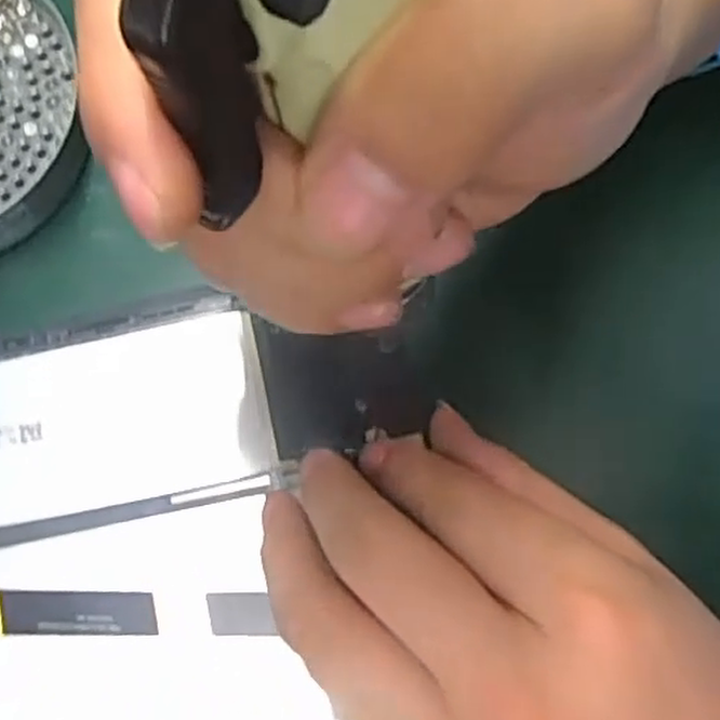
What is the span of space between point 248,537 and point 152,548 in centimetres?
2.9

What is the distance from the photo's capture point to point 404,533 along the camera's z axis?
0.628 ft

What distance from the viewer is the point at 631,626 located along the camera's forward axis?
0.542ft

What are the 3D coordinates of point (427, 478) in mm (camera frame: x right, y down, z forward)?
(17, 31, 208)

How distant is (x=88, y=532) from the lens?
0.775ft

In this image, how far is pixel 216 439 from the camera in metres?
0.24

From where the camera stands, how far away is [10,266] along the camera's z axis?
0.933 feet

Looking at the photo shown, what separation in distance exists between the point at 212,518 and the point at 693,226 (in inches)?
7.85

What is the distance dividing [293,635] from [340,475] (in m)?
0.04

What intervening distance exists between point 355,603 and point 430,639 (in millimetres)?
21

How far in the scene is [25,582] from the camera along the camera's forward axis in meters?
0.23

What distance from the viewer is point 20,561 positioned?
0.23m

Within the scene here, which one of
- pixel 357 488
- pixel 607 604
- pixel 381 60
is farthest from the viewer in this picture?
pixel 357 488

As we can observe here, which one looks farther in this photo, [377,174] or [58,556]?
[58,556]

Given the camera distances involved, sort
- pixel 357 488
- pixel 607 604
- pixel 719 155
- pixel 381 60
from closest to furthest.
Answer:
pixel 381 60 < pixel 607 604 < pixel 357 488 < pixel 719 155

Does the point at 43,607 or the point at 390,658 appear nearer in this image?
the point at 390,658

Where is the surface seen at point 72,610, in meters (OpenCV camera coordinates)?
(-0.085, 0.074, 0.228)

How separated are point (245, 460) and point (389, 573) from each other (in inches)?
2.82

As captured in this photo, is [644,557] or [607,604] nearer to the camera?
[607,604]

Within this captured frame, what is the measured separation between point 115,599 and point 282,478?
61 mm

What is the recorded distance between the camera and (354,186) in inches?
4.86

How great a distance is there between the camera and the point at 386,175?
0.12 metres

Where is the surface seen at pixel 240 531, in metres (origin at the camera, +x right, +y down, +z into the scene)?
(-0.036, 0.051, 0.235)
